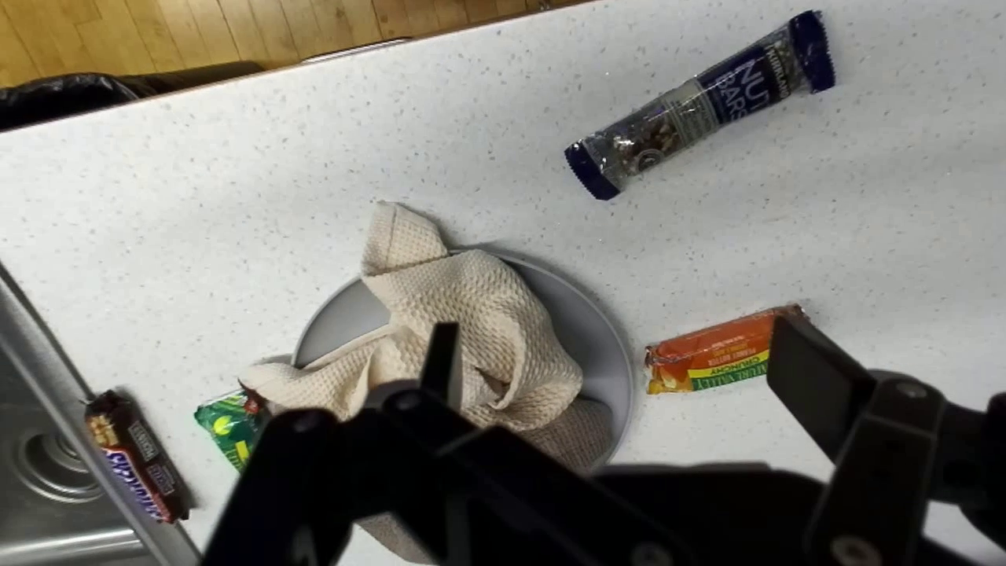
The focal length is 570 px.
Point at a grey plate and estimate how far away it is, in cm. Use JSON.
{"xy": [350, 315], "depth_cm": 42.1}
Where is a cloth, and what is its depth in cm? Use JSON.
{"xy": [435, 285], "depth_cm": 36.4}
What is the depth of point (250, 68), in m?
1.134
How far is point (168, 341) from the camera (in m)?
0.438
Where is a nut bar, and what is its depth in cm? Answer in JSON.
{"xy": [134, 454], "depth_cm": 45.9}
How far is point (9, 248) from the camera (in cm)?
40.2
